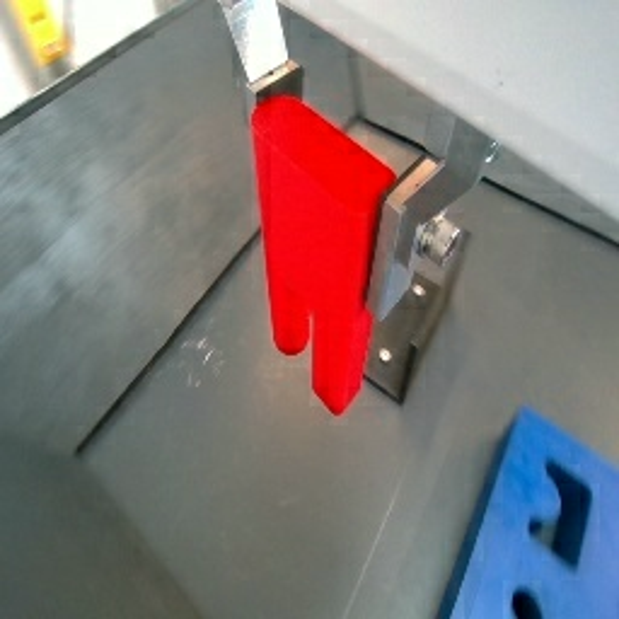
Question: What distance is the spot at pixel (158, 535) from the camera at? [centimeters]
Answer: 31.2 cm

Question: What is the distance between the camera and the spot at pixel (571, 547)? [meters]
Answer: 0.263 m

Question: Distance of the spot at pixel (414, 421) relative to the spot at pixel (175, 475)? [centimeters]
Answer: 22.0 cm

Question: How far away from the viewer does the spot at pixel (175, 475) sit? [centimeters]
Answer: 33.5 cm

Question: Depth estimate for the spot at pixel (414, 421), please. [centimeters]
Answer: 35.1 cm

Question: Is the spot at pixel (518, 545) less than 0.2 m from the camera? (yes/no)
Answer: No

